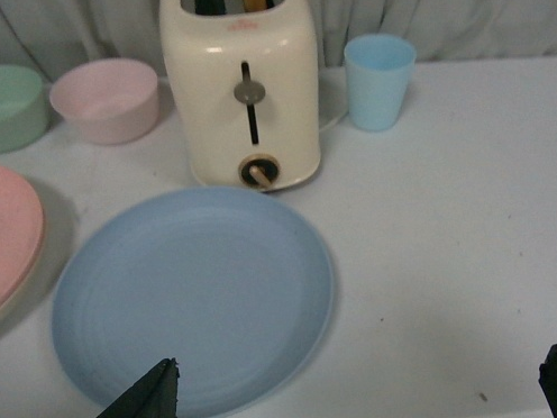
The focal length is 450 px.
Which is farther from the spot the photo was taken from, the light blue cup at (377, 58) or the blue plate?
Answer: the light blue cup
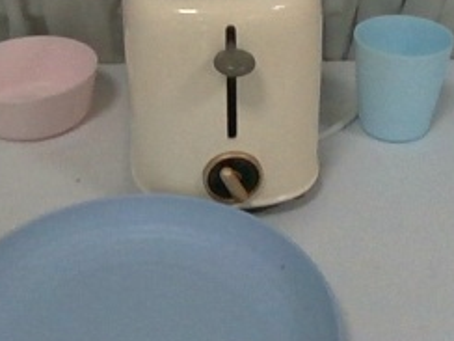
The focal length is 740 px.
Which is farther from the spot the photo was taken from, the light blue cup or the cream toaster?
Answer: the light blue cup
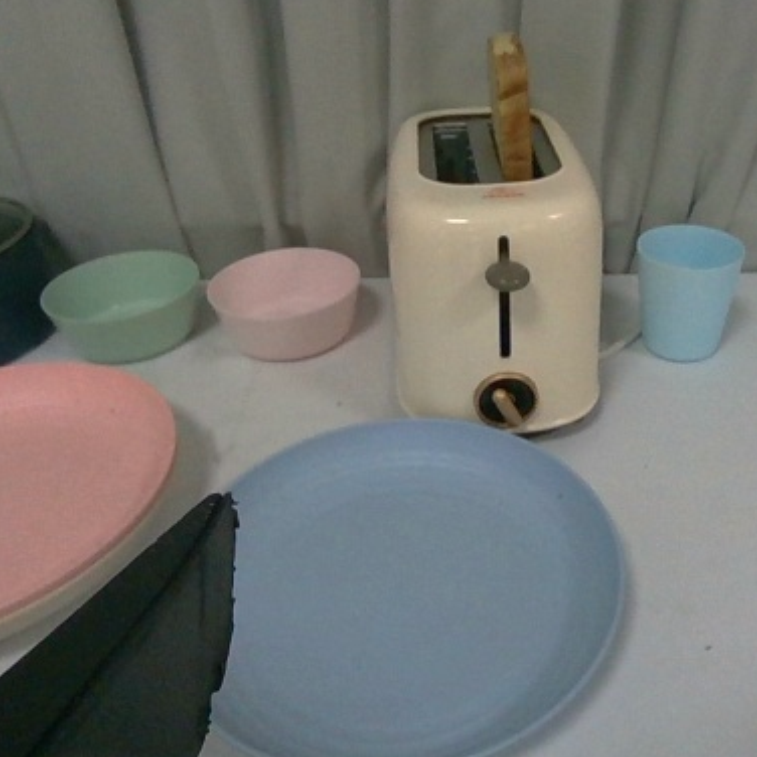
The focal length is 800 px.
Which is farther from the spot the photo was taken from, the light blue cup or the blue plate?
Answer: the light blue cup
